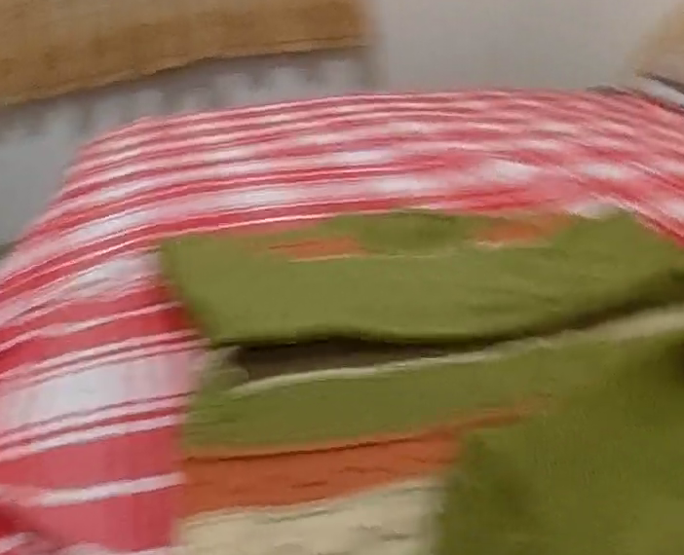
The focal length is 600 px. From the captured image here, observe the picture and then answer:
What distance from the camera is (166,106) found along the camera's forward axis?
2081 mm

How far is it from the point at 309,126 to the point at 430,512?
90.3 cm

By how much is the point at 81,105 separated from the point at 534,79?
1.794 m

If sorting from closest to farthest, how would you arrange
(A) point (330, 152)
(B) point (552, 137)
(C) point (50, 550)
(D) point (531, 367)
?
1. (C) point (50, 550)
2. (D) point (531, 367)
3. (A) point (330, 152)
4. (B) point (552, 137)

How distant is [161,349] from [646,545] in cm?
26.4

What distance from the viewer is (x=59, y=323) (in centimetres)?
35.8

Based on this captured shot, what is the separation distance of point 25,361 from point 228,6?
194.3cm

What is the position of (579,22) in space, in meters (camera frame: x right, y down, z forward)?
(1.037, -1.161, 2.317)

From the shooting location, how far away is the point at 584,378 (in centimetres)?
28.7

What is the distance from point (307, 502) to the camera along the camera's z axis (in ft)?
0.706

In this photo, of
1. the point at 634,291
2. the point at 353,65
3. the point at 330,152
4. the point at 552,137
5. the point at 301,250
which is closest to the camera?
the point at 634,291

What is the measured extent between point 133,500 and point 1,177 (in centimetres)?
217.8

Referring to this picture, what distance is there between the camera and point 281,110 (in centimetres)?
125.3

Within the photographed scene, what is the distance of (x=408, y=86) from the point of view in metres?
2.282

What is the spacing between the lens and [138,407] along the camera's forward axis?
273 millimetres

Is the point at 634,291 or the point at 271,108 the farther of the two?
the point at 271,108

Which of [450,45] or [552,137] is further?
[450,45]

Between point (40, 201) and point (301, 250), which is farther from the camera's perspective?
point (40, 201)

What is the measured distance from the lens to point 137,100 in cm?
204.0

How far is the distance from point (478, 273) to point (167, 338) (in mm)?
198

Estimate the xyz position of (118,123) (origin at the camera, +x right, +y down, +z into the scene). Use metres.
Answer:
(-0.792, -0.600, 2.050)

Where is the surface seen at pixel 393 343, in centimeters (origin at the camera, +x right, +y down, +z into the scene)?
(2.7, 3.4, 31.0)

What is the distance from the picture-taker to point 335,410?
0.869 feet
